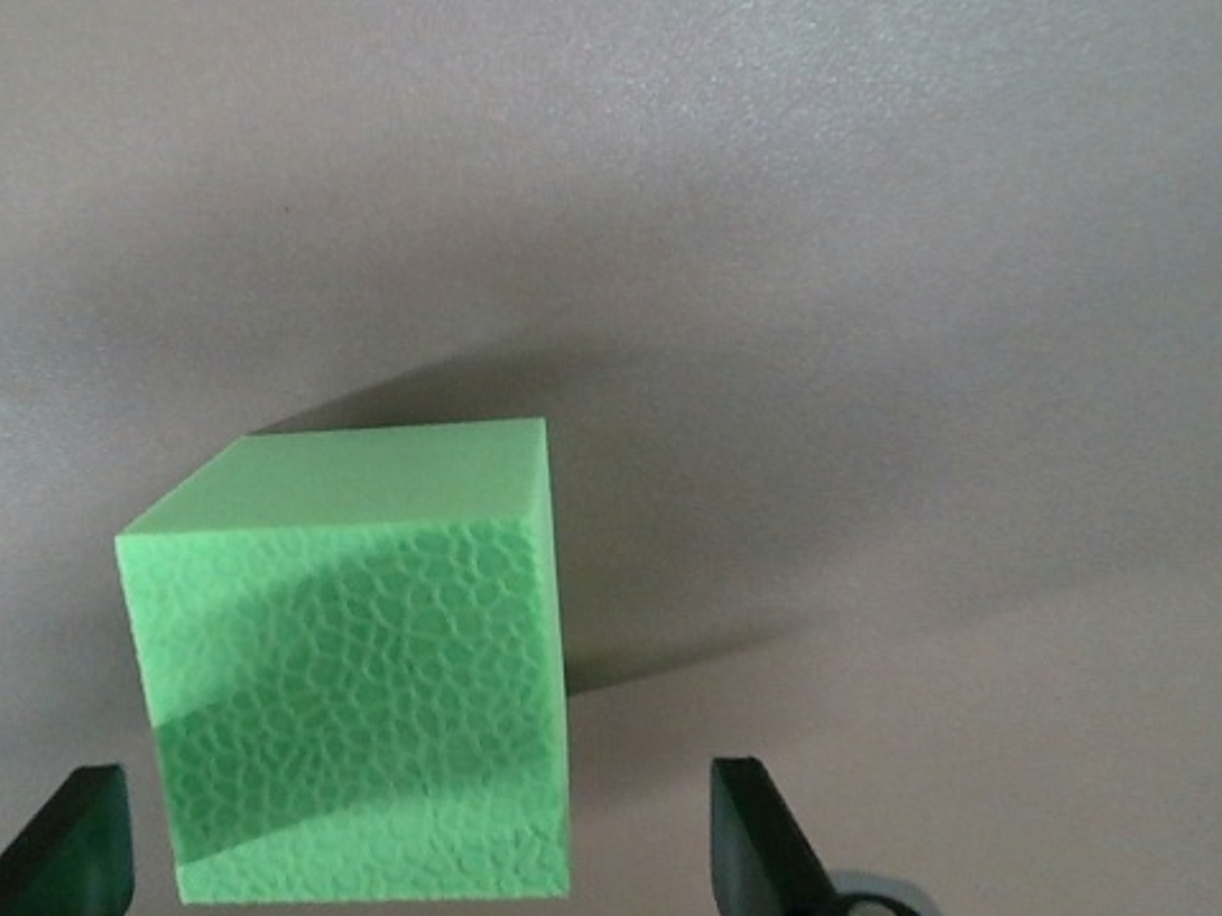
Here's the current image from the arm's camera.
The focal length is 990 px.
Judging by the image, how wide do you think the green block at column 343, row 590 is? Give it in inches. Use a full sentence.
The green block at column 343, row 590 is approximately 2.4 inches in width.
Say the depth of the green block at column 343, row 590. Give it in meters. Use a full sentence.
Looking through the camera, the green block at column 343, row 590 is about 0.138 meters away.
